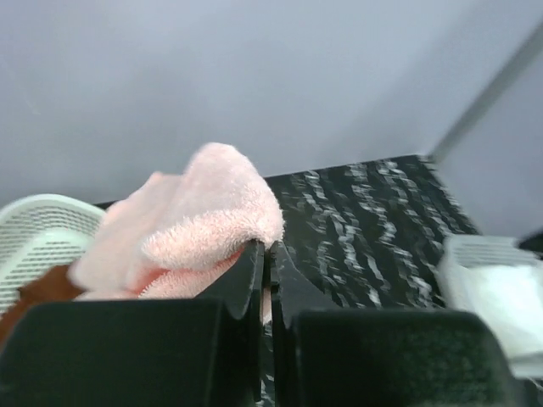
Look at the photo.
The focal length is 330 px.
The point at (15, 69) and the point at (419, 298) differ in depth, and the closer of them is the point at (15, 69).
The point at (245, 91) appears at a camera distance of 568 millimetres.
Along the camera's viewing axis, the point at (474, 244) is 687 millimetres out.
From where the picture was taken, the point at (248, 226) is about 136 millimetres away.
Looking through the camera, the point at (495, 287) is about 717 millimetres away.
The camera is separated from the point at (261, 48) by 510 millimetres.
